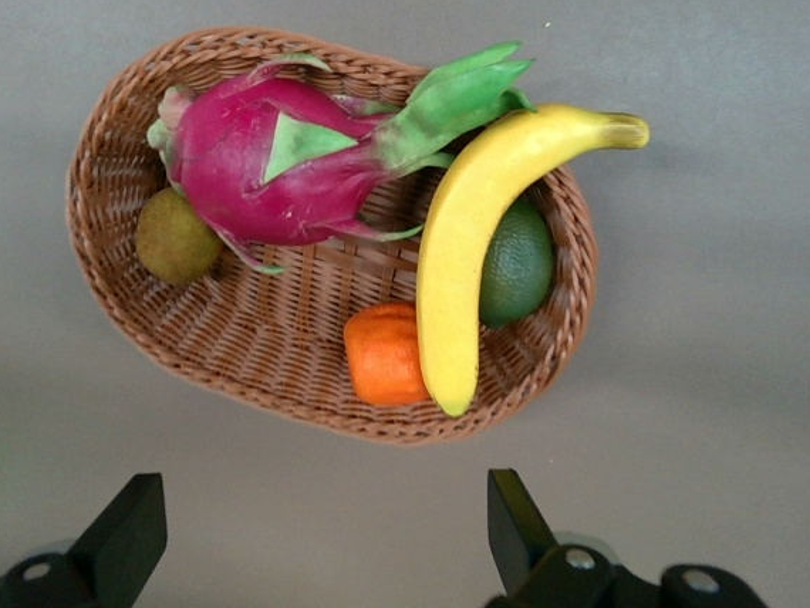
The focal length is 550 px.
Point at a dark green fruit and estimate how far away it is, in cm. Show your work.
Pixel: (523, 264)
Opposite edges: (510, 322), (529, 203)
Span in the image = √((529 - 510)² + (322 - 203)²) = 121 px
Real span ≈ 7.4 cm
Depth = focal length × real span / span in the image = 550 × 7.4 / 121 = 33.6 cm
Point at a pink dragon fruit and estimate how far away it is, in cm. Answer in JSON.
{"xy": [267, 166], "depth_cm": 28.1}
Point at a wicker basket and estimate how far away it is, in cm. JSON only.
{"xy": [91, 222], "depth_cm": 36.6}
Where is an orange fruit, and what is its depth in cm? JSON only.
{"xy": [384, 354], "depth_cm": 34.2}
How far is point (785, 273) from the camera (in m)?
0.380
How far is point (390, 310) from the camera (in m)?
0.368
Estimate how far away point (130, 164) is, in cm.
37.2
